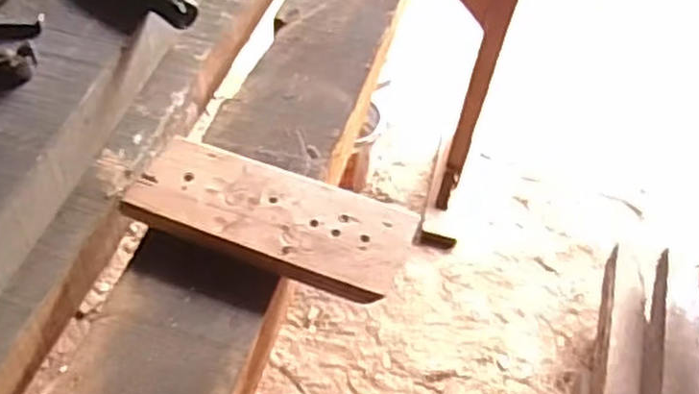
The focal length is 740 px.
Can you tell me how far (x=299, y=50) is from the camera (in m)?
0.842

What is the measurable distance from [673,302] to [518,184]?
49.6 cm

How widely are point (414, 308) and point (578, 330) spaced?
33.3cm

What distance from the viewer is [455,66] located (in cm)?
174.8

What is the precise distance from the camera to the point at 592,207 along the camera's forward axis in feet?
5.710

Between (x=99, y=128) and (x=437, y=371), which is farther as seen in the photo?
(x=437, y=371)

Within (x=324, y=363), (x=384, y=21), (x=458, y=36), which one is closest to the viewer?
(x=384, y=21)

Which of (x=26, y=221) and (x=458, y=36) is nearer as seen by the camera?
(x=26, y=221)

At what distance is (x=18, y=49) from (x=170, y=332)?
11.67 inches

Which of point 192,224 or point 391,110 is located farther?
point 391,110

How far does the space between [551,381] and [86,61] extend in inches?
45.07

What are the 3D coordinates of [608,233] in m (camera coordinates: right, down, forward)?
(0.556, 0.082, 1.676)

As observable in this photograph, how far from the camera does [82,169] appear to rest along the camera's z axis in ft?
2.256

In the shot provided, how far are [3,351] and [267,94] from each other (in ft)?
1.212

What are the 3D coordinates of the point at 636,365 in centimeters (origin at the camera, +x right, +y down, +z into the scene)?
(49.5, 29.5, 134.2)

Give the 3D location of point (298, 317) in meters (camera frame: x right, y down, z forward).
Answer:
(-0.109, 0.247, 1.510)

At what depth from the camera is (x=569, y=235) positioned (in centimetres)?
171.1

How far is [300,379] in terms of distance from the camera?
1424mm

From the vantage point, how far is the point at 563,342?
1.548 metres

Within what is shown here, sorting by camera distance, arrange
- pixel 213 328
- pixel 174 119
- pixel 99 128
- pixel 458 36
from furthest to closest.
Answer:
pixel 458 36 → pixel 174 119 → pixel 99 128 → pixel 213 328

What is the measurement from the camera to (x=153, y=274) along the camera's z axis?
0.626 metres

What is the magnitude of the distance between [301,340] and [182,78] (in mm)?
811

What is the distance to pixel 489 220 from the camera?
1725 mm
